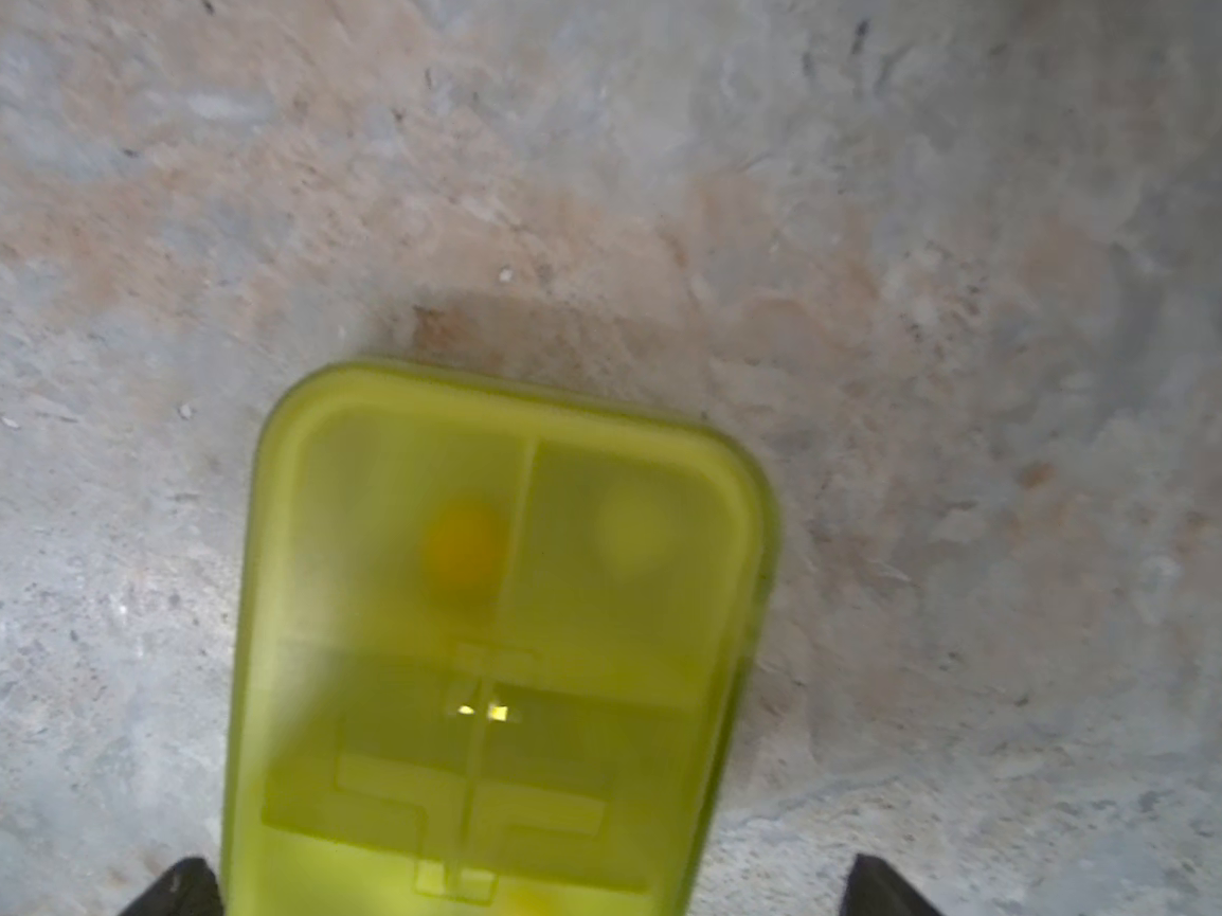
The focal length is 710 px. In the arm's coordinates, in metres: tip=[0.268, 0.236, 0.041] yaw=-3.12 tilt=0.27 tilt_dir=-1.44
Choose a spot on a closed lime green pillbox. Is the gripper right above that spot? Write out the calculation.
Closed lime green pillbox: pixel (491, 711)
Spot straight below the gripper: (524, 844)
Error right in the picture ≈ -0.005 m
Error up in the picture ≈ 0.019 m
Picture right, in the arm's axes = (cos(yaw), sin(yaw)) = (cos(-3.12), sin(-3.12)) = (-1.000, -0.022)
Picture up, in the arm's axes = (-sin(yaw), cos(yaw)) = (0.022, -1.000)
Move = error right × picture right + error up × picture up = -0.005 × (-1.000, -0.022) + 0.019 × (0.022, -1.000) = (0.005, -0.019) m
Goal = tip + move = (0.268, 0.236) + (0.005, -0.019) = (0.273, 0.217) m
Distance to move = √(0.005² + (-0.019)²) = 0.01965 m
Lined up (within 0.02 m)? 0.01965 < 0.02, so yes
